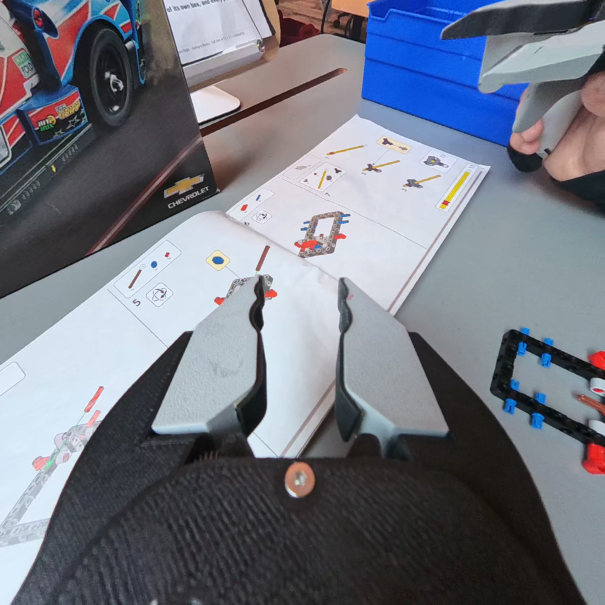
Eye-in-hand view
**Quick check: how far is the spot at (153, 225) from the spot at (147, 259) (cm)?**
6.2

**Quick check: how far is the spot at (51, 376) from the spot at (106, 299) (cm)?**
6.1

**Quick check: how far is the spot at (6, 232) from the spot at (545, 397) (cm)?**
39.9

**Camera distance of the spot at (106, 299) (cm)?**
19.9

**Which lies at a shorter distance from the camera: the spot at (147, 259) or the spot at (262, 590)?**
spot at (262, 590)

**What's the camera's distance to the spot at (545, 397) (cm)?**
17.6

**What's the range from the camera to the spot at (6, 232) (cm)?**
18.2

